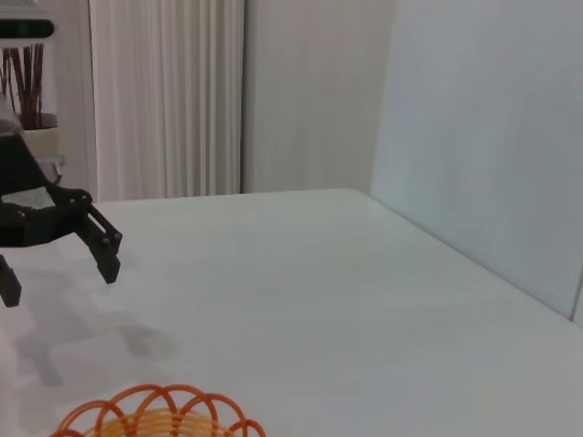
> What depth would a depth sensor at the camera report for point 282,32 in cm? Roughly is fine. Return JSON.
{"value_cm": 143}
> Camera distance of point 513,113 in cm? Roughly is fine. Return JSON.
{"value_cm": 66}
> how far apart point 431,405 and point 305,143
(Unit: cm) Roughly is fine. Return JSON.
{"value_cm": 92}
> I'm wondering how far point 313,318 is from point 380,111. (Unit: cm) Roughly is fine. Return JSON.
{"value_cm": 42}
